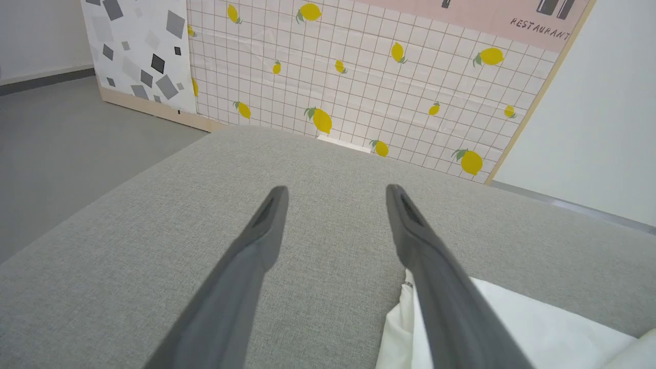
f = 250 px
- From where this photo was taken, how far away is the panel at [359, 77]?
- Around 898 millimetres
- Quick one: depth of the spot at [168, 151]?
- Around 989 millimetres
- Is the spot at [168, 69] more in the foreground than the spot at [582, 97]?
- No
